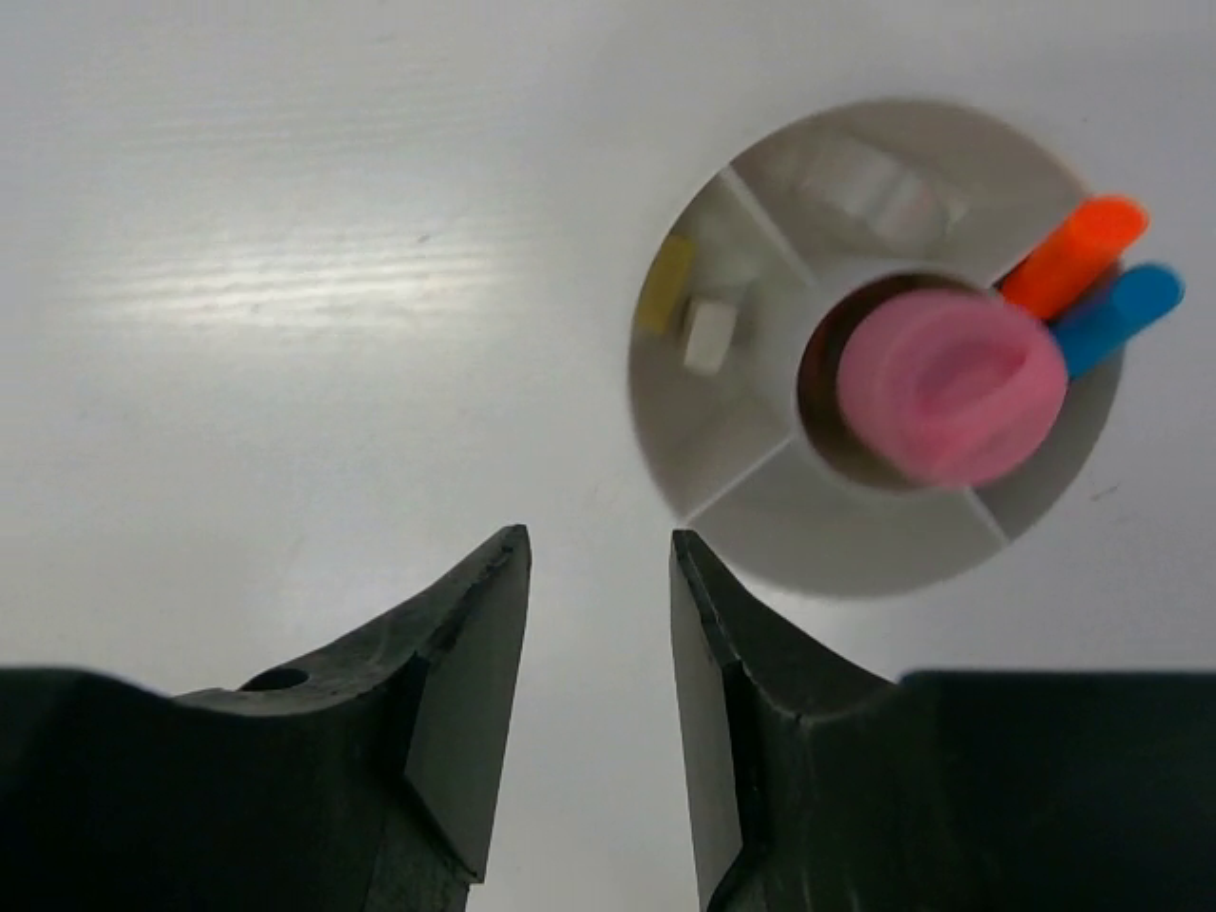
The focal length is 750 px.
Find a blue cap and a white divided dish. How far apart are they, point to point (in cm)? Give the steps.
Blue cap: pixel (1146, 293), depth ≈ 19.3 cm
White divided dish: pixel (825, 209), depth ≈ 21.5 cm
Difference in the image plane ≈ 8.3 cm
Depth difference = 21.5 - 19.3 = 2.2 cm
Total distance = sqrt(difference in the image plane^2 + depth difference^2) = sqrt(8.3^2 + 2.2^2) = 8.6 cm
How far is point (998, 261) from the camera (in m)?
0.212
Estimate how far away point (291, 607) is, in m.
0.335
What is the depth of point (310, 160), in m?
0.283
